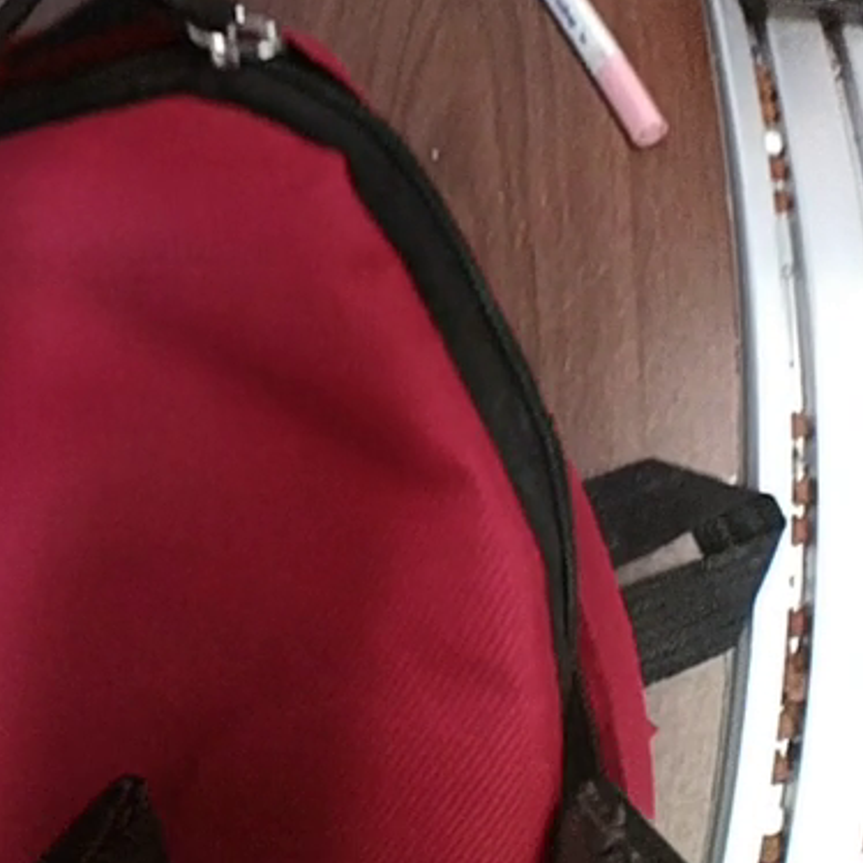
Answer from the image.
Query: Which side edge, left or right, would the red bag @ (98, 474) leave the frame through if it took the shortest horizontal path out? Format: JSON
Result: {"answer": "left"}
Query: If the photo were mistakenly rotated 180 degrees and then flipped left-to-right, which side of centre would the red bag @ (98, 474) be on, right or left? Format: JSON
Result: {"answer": "left"}
